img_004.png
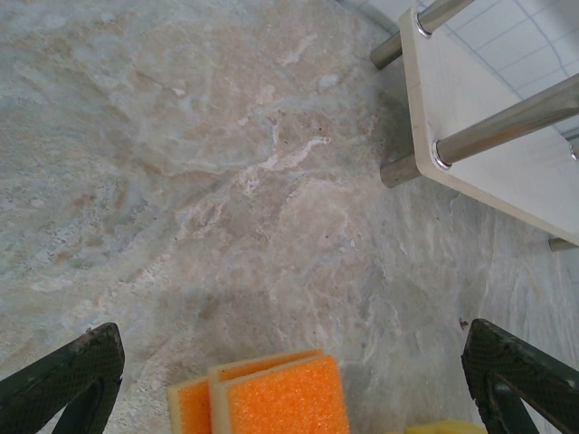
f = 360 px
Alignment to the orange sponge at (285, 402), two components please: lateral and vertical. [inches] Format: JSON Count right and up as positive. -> {"right_in": -0.1, "up_in": -3.5}
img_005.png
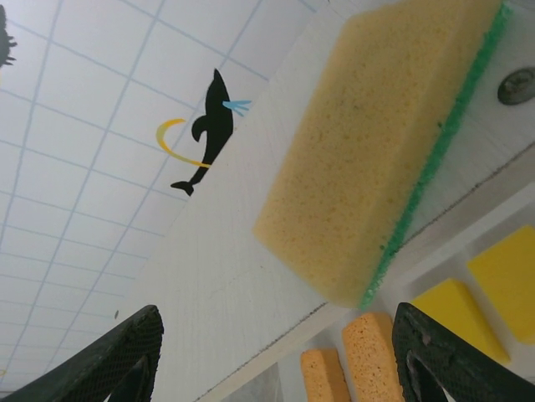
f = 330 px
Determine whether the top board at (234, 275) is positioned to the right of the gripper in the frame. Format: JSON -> {"answer": false}
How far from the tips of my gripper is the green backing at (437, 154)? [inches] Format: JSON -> {"answer_in": 3.0}
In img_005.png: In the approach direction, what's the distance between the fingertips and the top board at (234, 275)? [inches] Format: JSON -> {"answer_in": 3.7}
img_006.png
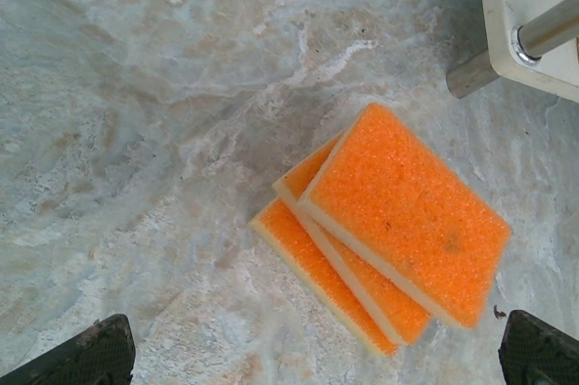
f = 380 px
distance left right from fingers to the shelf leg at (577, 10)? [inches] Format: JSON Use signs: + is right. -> {"right_in": 6.3}
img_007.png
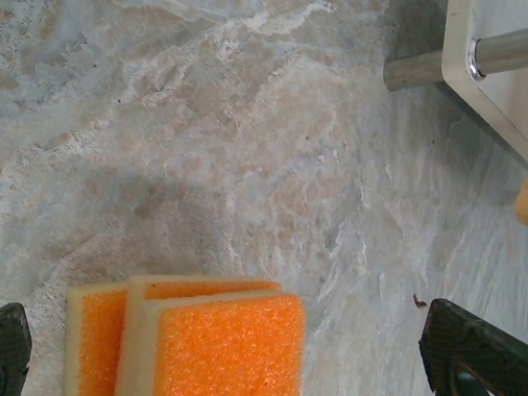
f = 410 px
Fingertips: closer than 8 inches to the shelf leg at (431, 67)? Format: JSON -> {"answer": false}
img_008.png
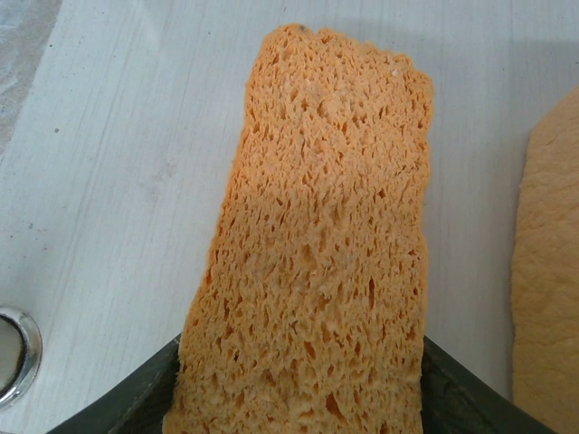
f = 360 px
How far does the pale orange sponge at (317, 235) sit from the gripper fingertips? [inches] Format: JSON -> {"answer_in": 1.4}
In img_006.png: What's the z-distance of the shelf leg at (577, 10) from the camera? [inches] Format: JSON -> {"answer_in": 9.2}
